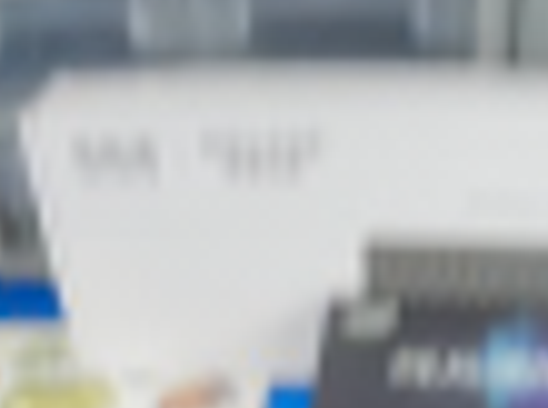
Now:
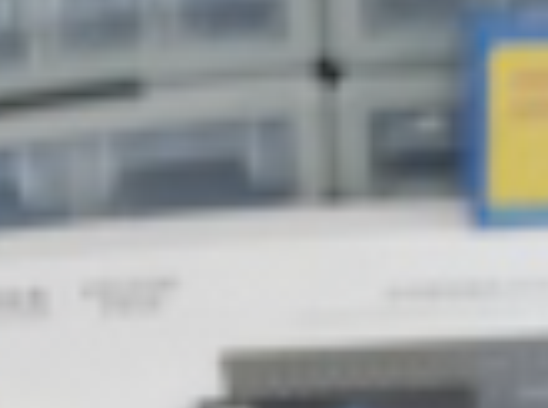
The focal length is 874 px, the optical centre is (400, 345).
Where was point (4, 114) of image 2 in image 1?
out of view
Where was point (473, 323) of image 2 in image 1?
out of view
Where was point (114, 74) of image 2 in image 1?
out of view
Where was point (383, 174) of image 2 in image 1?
out of view
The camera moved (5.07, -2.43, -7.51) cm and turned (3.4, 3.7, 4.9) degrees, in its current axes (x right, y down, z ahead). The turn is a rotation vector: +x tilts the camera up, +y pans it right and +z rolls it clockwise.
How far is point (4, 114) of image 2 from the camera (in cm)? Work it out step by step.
Same point in image 1: out of view, so can't triangulate
Depth by eye ≈ 42.0 cm
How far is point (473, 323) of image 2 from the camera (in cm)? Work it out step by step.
Same point in image 1: out of view, so can't triangulate
Depth by eye ≈ 43.2 cm
